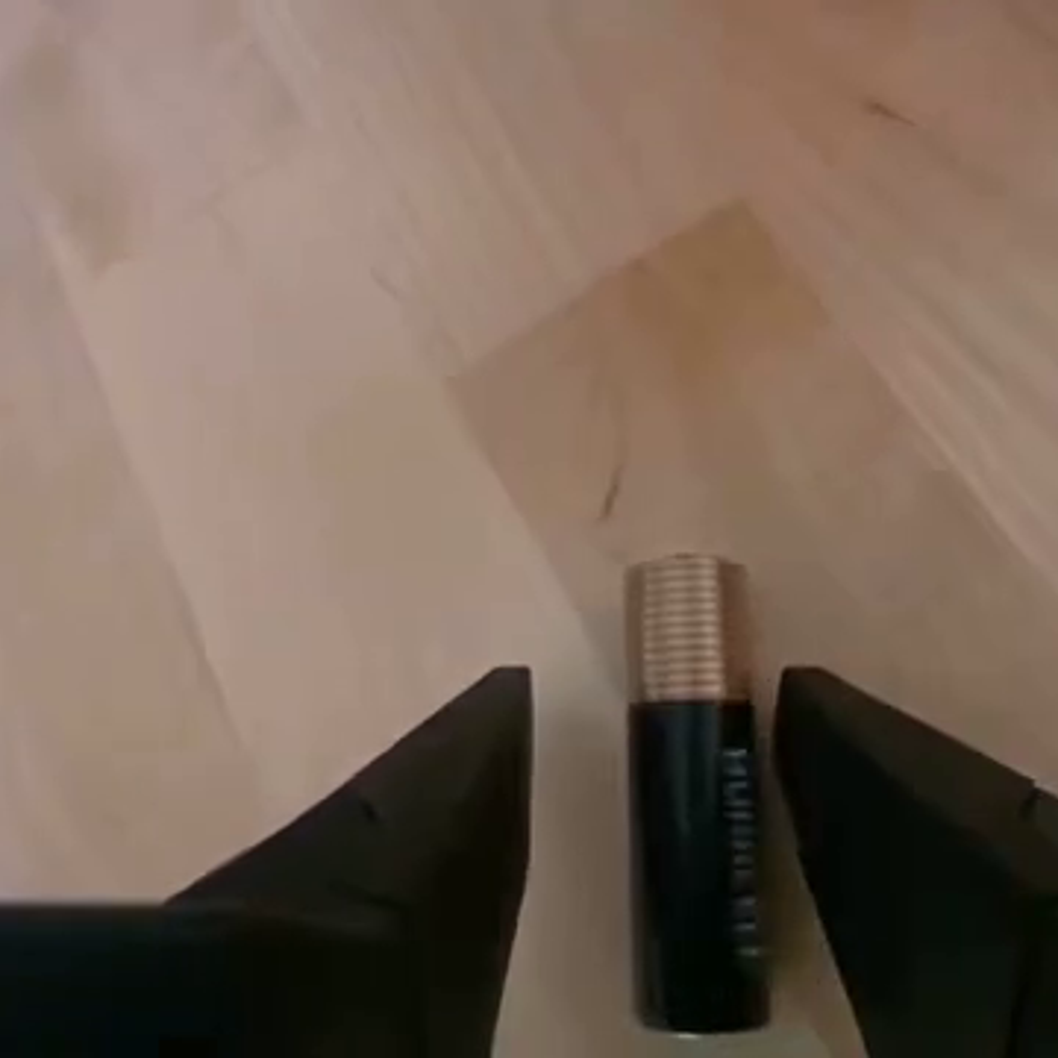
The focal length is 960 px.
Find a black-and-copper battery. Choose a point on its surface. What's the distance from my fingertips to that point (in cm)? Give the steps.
Where the fingertips would meet: pixel (677, 705), depth ≈ 11.0 cm
Black-and-copper battery: pixel (703, 988), depth ≈ 8.9 cm
Forward = object depth − fingertip depth = 8.9 − 11.0 = -2.1 cm
Right of the fingertips ≈ 0.1 cm
Down from the fingertips ≈ 2.3 cm
Distance = √(forward² + right² + down²) = √((-2.1)² + 0.1² + 2.3²) = 3.1 cm
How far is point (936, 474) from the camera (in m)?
0.106
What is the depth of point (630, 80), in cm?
13.0
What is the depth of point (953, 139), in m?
0.117
